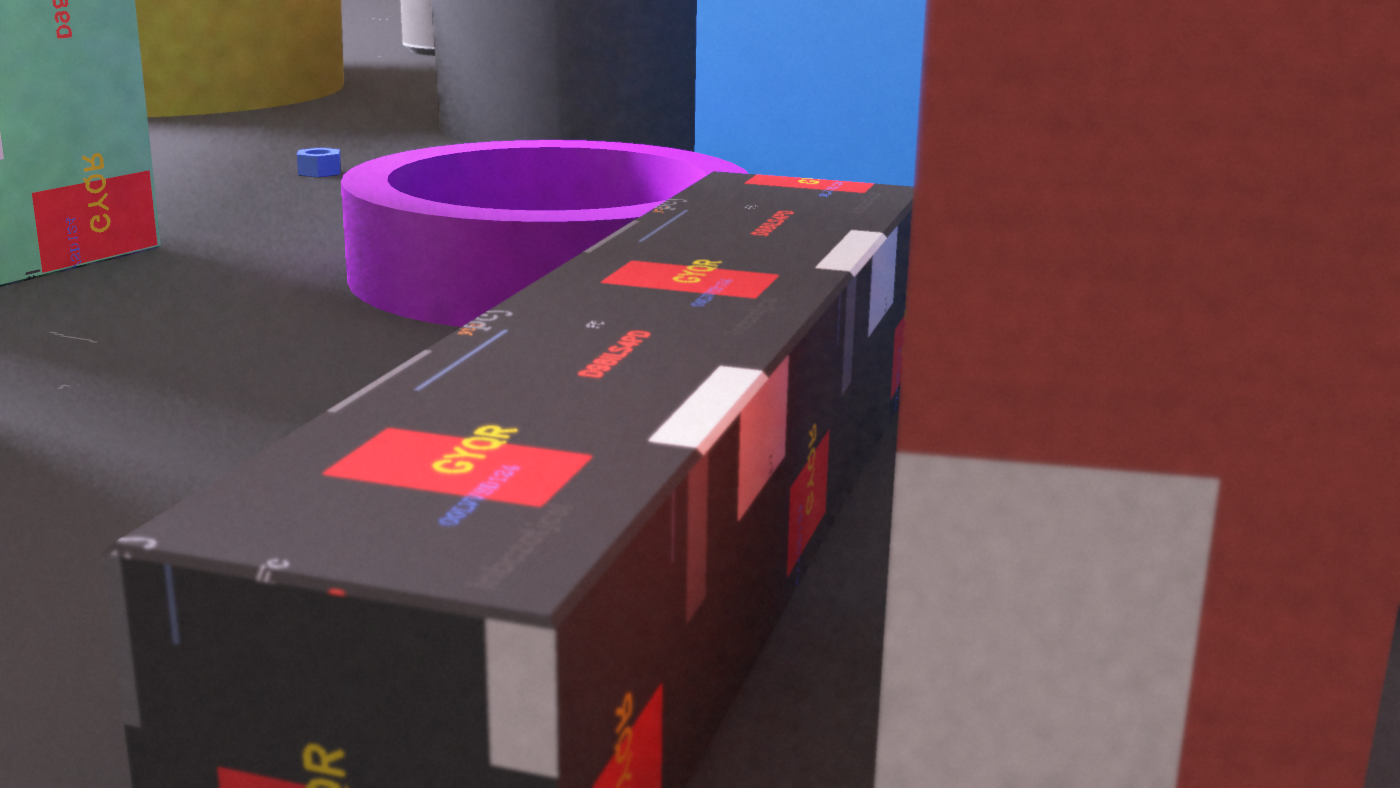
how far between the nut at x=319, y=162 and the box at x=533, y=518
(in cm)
Roughly 35.8 centimeters.

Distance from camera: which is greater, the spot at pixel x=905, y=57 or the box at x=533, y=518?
The spot at pixel x=905, y=57, I'd say.

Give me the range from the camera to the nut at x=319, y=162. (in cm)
The nut at x=319, y=162 sits about 46.9 centimeters away.

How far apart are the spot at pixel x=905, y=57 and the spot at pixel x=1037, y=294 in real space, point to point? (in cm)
Straight line: 26.2 centimeters.

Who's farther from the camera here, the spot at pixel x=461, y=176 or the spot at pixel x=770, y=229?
It would be the spot at pixel x=461, y=176.

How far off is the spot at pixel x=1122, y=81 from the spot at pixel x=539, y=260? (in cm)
~23.1 centimeters

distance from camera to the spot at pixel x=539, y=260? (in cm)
Maybe 31.5 centimeters.

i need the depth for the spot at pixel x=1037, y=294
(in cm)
About 9.8 centimeters from the camera.

